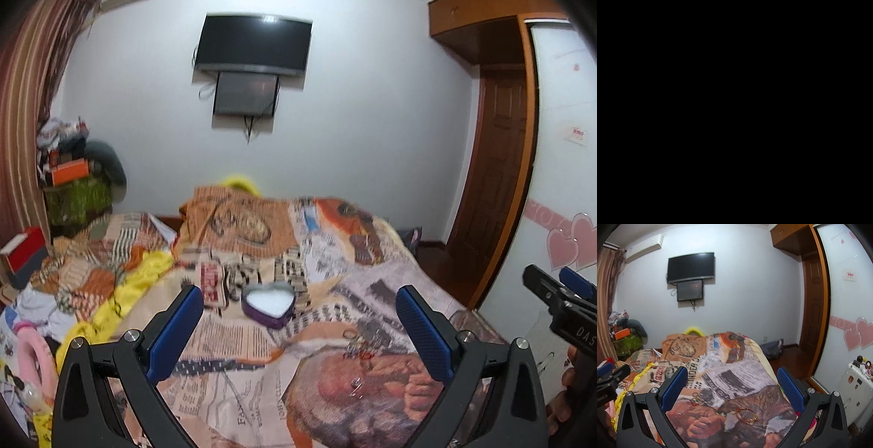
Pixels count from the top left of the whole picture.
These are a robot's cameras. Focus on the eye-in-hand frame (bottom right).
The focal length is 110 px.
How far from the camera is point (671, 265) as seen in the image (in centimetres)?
111.9

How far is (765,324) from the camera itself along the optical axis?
5.791ft

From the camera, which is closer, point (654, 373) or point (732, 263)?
point (654, 373)

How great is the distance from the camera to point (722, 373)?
44.7 centimetres

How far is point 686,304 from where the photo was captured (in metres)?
1.43

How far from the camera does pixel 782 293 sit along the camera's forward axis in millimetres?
1632

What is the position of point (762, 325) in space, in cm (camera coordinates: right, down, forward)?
(52.9, -22.4, 176.2)

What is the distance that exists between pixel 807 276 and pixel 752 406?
2.26 metres

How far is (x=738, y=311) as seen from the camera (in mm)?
1610

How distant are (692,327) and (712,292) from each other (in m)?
0.60

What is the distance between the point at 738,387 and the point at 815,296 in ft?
6.48

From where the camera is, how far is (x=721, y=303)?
1526 mm

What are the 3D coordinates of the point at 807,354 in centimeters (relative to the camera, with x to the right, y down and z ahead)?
(147.5, 32.1, 169.1)

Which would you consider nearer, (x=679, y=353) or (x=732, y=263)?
(x=679, y=353)

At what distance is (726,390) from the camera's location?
1.117 feet

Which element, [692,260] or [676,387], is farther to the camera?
[692,260]

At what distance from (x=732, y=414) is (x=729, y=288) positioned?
1558 mm
